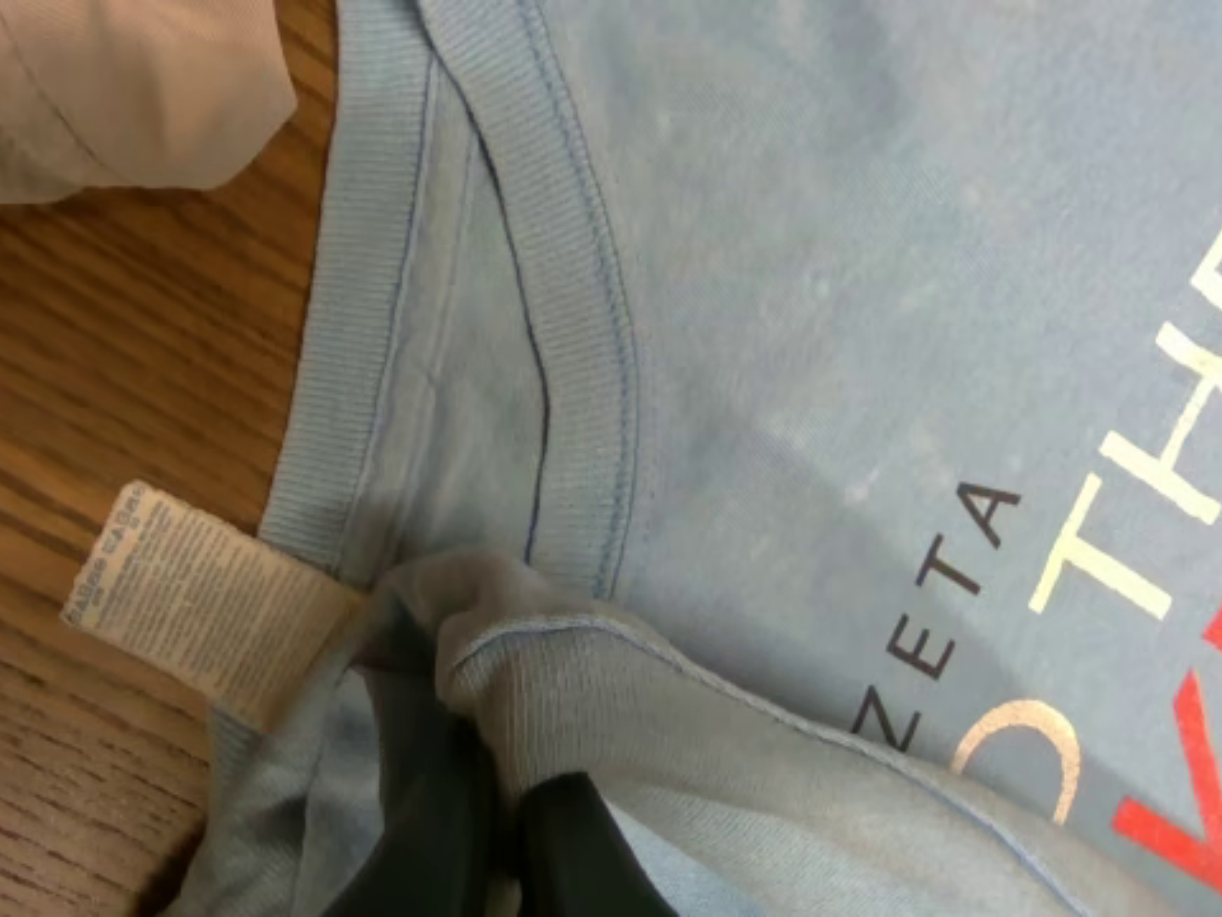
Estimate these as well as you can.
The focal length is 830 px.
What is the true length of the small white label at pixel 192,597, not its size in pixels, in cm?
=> 4.1 centimeters
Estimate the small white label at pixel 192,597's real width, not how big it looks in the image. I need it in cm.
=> 2.6 centimeters
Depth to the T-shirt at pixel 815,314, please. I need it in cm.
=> 15.8 centimeters
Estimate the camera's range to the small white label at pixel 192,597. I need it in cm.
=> 14.1 centimeters
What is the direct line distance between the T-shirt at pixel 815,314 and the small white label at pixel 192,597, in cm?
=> 12.5 centimeters
